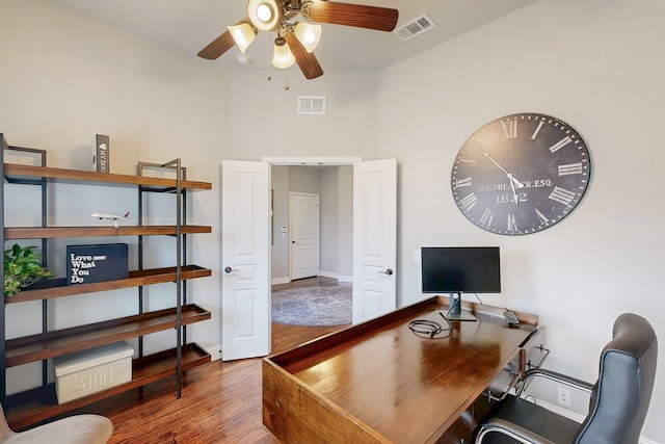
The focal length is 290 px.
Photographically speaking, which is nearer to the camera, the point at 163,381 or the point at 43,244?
the point at 43,244

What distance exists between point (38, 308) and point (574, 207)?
3960mm

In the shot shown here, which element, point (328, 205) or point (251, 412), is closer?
point (251, 412)

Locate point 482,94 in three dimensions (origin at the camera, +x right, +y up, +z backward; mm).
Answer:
(1312, 1117, -2535)

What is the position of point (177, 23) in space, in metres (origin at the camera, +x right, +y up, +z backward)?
(-1.33, 1.70, -2.48)

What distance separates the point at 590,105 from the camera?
201cm

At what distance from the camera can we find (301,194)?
23.3 ft

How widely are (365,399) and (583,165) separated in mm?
2142

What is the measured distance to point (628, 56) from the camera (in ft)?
6.15

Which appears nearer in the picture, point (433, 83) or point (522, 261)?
point (522, 261)

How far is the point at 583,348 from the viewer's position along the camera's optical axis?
204 cm

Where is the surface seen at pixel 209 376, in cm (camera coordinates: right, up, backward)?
(-117, -147, -276)

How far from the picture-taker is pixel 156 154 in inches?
109

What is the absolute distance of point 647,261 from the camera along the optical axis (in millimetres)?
1826

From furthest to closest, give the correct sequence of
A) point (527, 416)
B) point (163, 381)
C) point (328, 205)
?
point (328, 205) > point (163, 381) > point (527, 416)

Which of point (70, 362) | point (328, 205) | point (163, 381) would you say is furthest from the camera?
point (328, 205)

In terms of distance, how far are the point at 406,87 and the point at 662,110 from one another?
194cm

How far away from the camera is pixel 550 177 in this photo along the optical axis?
2.15 meters

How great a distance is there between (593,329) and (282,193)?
5.65 metres

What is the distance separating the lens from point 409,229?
121 inches

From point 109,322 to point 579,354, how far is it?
3628mm

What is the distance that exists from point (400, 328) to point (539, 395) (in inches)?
53.5

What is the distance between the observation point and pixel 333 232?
7254 mm
